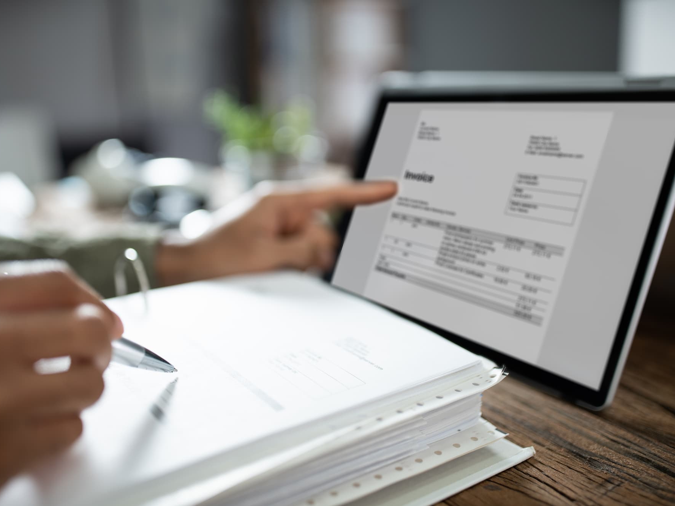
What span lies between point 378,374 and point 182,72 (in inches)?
183

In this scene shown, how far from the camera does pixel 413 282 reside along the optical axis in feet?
1.74

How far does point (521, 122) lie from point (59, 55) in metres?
4.24

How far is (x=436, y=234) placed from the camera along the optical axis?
1.70 feet

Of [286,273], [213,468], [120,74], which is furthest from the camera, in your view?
[120,74]

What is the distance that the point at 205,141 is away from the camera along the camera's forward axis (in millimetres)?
4805

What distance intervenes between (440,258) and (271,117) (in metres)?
1.05

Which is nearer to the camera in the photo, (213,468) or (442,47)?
(213,468)

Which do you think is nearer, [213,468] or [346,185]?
[213,468]

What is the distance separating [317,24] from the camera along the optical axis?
4510 mm

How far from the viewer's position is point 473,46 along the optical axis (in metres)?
4.24

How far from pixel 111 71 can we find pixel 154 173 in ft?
9.82

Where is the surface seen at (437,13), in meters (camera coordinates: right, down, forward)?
(0.85, -2.05, 4.42)

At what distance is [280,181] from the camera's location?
4.80 ft

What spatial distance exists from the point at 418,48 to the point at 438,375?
4646 mm

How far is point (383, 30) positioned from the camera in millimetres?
4526

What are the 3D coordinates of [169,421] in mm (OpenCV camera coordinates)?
(-101, 102, 314)

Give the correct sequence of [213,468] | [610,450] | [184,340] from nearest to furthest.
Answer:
[213,468]
[610,450]
[184,340]

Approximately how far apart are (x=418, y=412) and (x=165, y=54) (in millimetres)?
4665

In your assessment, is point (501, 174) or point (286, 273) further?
point (286, 273)

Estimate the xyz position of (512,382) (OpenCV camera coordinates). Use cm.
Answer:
(16, 12, 46)

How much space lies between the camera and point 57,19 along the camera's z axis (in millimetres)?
3796

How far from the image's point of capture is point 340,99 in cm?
472
